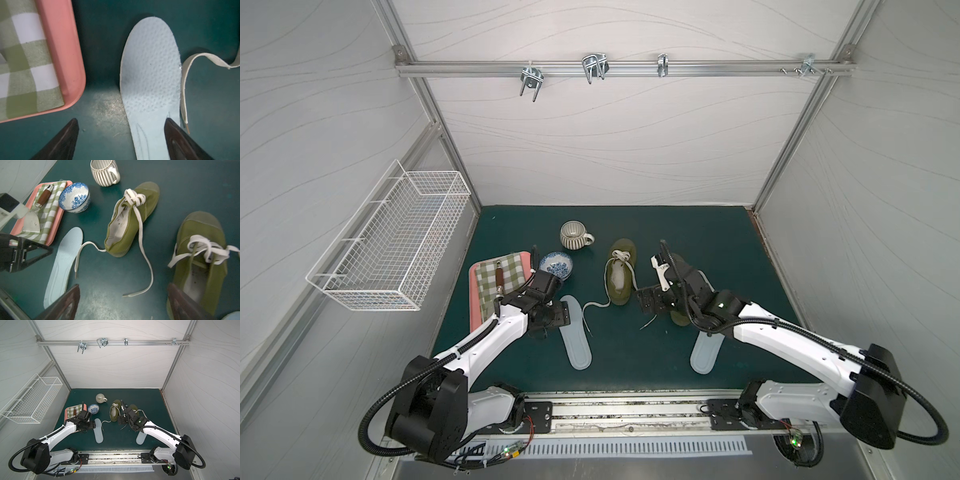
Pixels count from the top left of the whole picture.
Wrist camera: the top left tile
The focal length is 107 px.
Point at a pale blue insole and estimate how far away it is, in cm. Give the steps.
Pixel: (149, 72)
Edges: (120, 89), (180, 90)
Size in the image = sqrt((180 - 120)^2 + (90 - 89)^2) = 60 px
Actual size ≈ 8.1 cm
Depth = focal length * actual size / size in the image = 107 * 8.1 / 60 = 14.4 cm
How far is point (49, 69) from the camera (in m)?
0.109
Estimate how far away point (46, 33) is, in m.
0.114
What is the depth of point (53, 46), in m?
0.117
